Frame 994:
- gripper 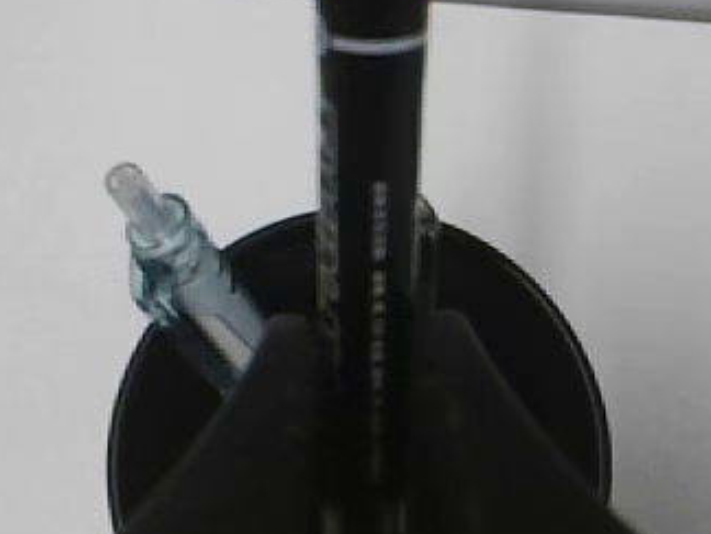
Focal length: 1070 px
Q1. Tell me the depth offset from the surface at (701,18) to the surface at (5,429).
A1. -0.047m

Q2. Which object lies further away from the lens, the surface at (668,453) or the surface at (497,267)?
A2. the surface at (668,453)

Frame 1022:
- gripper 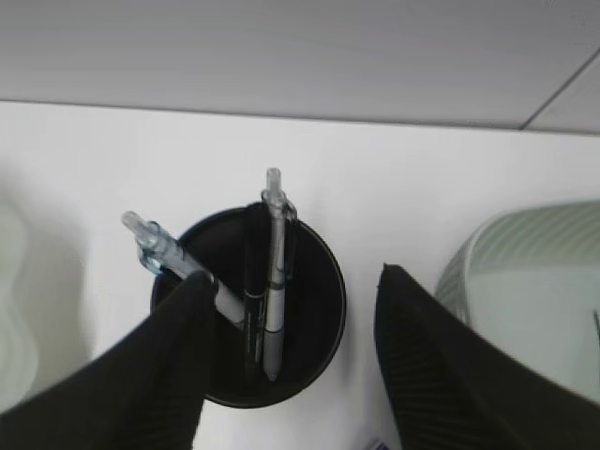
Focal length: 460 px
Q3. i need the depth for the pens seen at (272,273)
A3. 0.205m

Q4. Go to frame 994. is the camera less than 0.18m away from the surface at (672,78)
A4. no

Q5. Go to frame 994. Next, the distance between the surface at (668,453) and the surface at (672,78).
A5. 0.110m

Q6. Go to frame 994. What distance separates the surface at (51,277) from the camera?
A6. 0.292m

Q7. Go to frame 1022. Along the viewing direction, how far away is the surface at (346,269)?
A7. 0.300m

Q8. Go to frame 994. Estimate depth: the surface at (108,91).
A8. 0.313m

